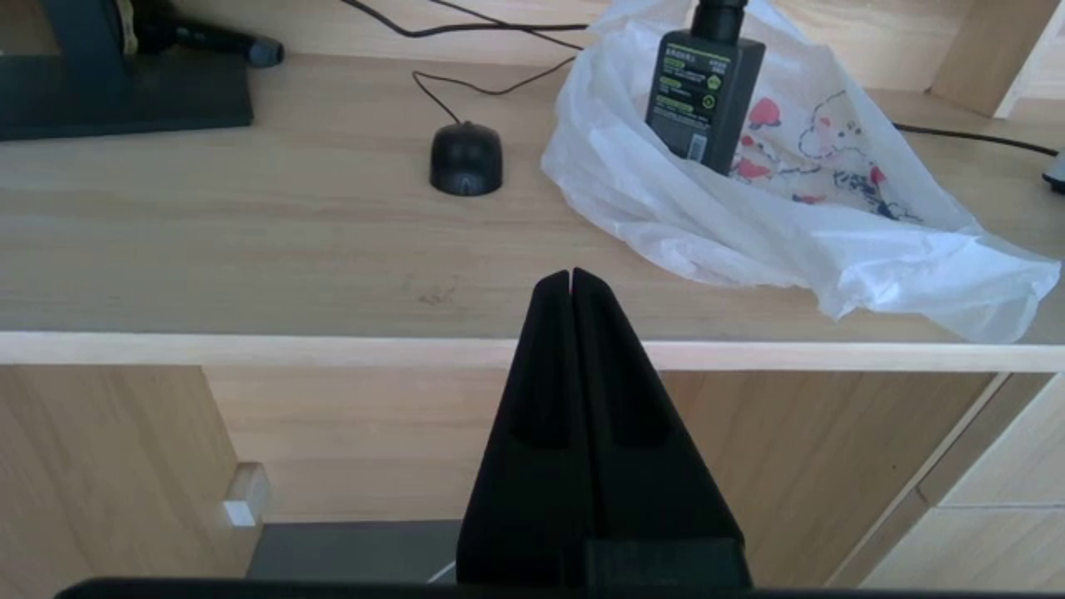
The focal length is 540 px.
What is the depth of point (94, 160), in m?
0.349
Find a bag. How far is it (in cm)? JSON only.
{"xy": [829, 217], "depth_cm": 22.3}
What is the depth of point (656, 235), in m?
0.285
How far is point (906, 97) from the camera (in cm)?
63.2
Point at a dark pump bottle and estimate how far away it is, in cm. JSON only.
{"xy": [708, 65], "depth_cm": 33.4}
